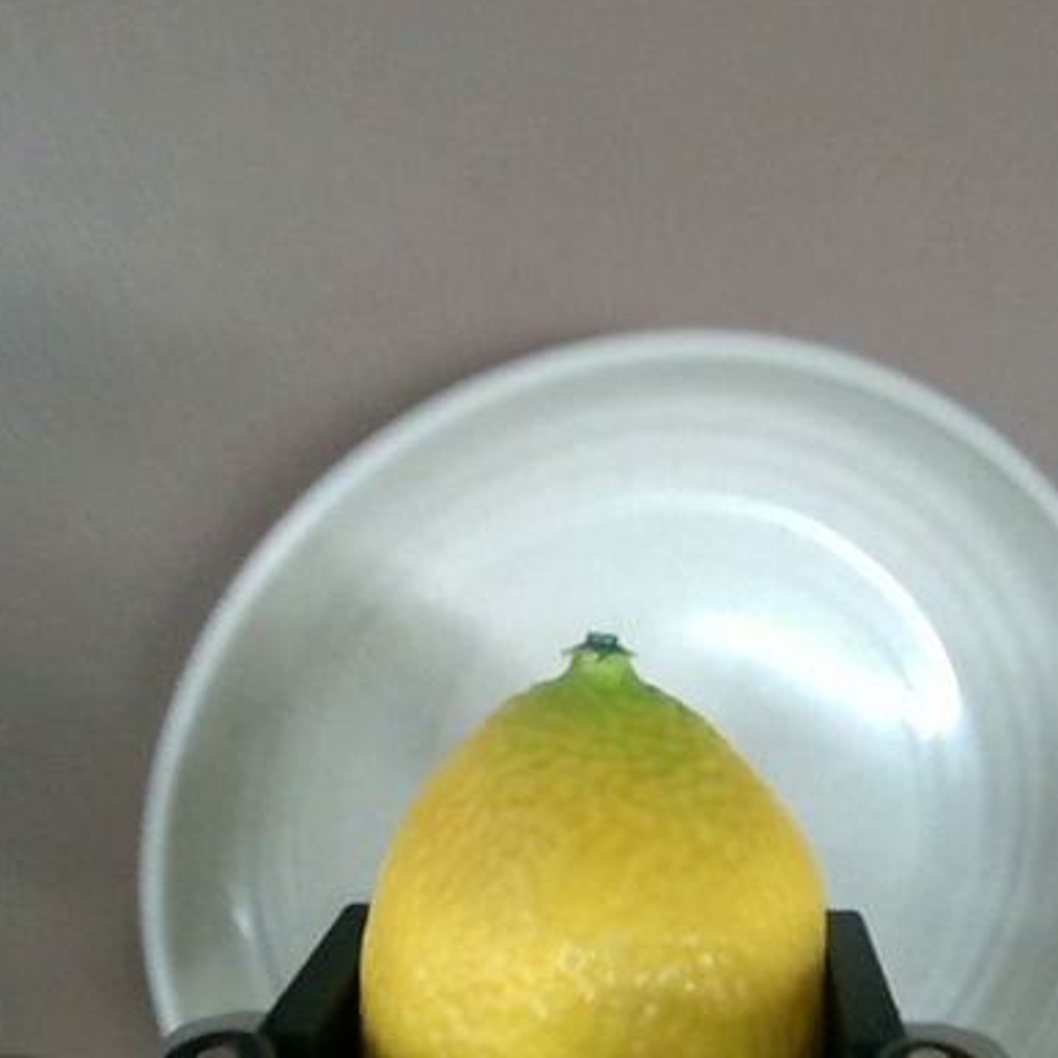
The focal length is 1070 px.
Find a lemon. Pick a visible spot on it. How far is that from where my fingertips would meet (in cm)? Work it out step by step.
Where the fingertips would meet: pixel (602, 989), depth ≈ 16.4 cm
Lemon: pixel (596, 933), depth ≈ 11.4 cm
Ahead = object depth − fingertip depth = 11.4 − 16.4 = -5.0 cm
Right of the fingertips ≈ 0.3 cm
Down from the fingertips ≈ -2.5 cm
Distance = √(ahead² + right² + down²) = √((-5.0)² + 0.3² + (-2.5)²) = 5.6 cm
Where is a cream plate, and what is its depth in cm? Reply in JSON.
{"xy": [829, 560], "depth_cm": 21.6}
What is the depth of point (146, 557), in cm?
19.8
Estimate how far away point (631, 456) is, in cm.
20.1
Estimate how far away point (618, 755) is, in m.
0.13
